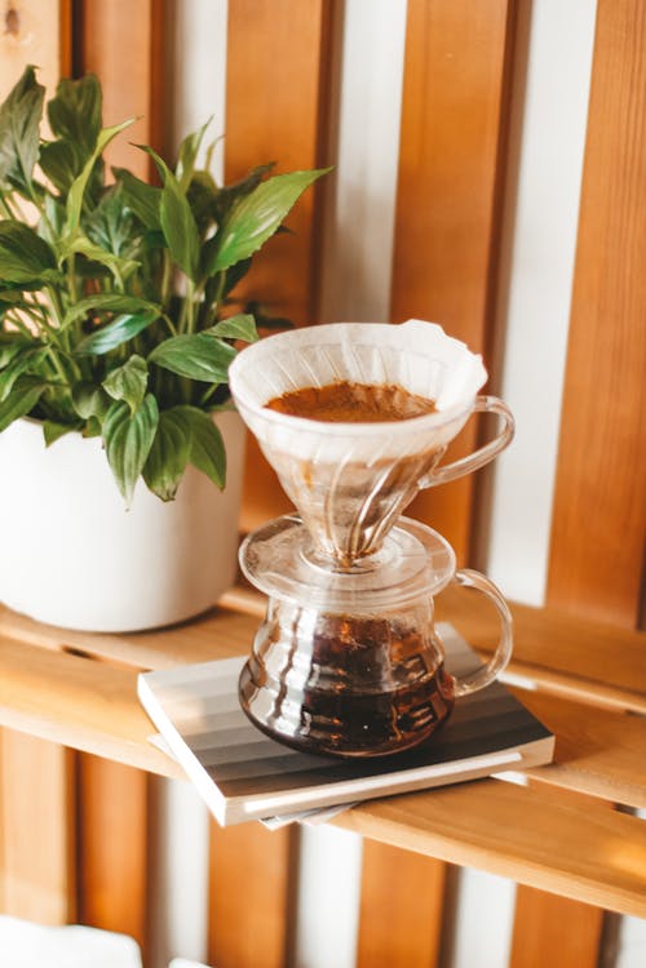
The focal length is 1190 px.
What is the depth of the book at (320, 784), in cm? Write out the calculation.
Endpoints: (154, 742), (556, 742)
Physical size ≈ 29.0 cm
Size in pixels = 556 − 154 = 402 px
Depth = focal length × physical size / size in pixels = 1190 × 29.0 / 402 = 85.8 cm
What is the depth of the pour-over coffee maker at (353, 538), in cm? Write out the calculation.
Endpoints: (369, 322), (380, 755)
Physical size ≈ 30.8 cm
Size in pixels = √((380 − 369)² + (755 − 322)²) = 433 px
Depth = focal length × physical size / size in pixels = 1190 × 30.8 / 433 = 84.6 cm
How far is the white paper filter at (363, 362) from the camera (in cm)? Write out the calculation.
Endpoints: (229, 390), (486, 378)
Physical size ≈ 18.2 cm
Size in pixels = √((486 − 229)² + (390 − 378)²) = 257 px
Depth = focal length × physical size / size in pixels = 1190 × 18.2 / 257 = 84.3 cm
